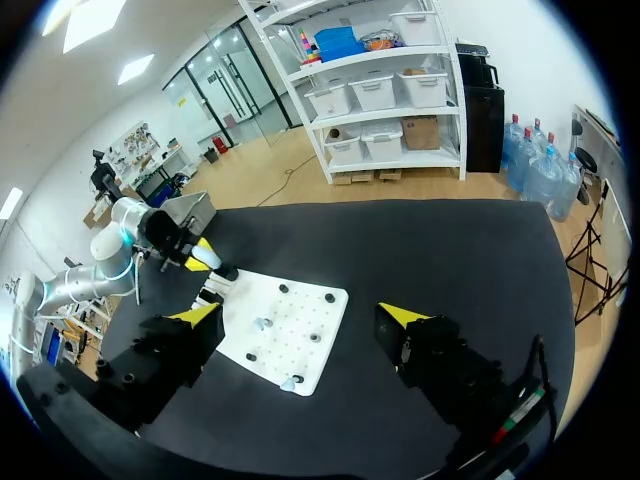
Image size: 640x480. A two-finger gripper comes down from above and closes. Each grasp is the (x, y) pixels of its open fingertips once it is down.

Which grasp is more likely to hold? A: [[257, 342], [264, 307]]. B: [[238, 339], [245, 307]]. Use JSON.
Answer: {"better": "A", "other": "misses"}

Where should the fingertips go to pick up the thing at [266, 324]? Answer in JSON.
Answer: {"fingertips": [[260, 335], [263, 314]]}

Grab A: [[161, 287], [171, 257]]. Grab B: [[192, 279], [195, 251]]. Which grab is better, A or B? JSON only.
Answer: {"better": "B", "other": "off_balance"}

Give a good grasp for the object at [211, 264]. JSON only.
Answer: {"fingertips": [[185, 274], [215, 245]]}

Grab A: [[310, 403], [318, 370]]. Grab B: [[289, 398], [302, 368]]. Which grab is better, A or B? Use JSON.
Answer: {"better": "B", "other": "misses"}

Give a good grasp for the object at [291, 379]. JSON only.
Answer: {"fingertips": [[285, 378], [309, 389]]}

